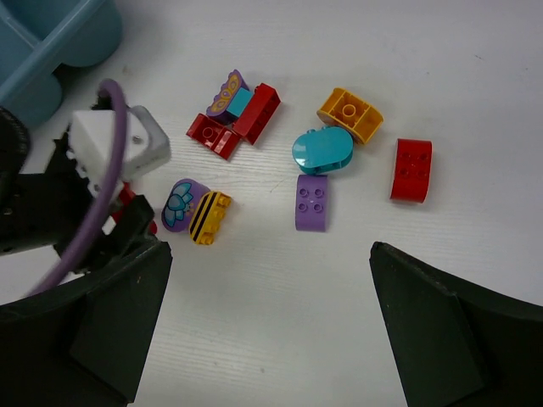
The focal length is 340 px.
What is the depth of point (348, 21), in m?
0.393
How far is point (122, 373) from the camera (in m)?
0.105
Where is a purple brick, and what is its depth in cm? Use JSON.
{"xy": [311, 190], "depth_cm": 35.4}
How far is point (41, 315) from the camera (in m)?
0.070
